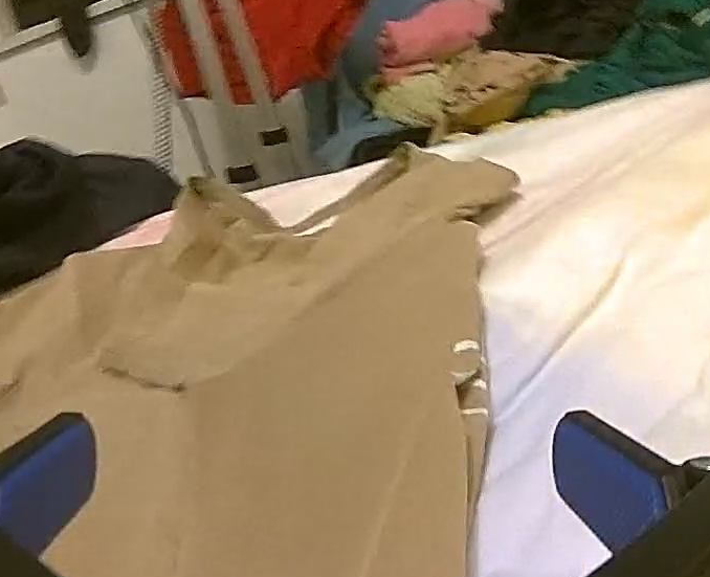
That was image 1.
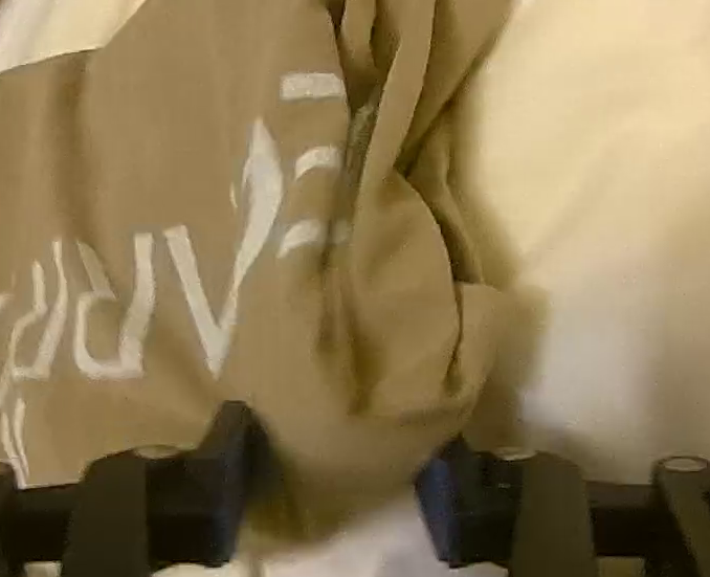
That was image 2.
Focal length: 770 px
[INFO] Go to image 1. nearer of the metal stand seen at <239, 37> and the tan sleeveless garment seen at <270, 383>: tan sleeveless garment
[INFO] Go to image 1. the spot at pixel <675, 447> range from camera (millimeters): 318
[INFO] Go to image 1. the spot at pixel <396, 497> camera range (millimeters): 303
